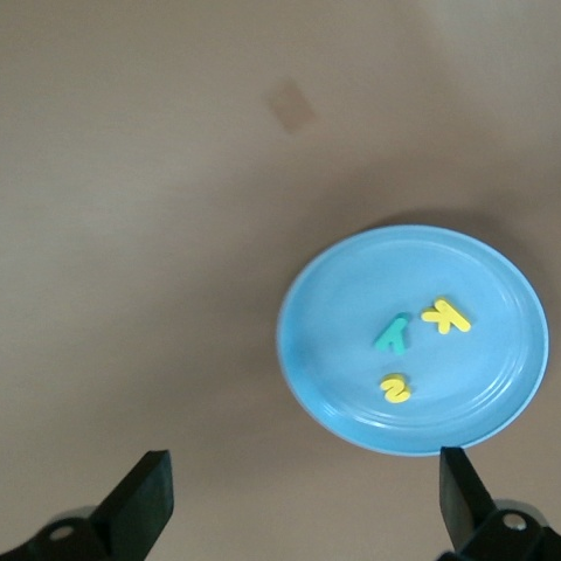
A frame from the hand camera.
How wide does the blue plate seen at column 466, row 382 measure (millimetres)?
195
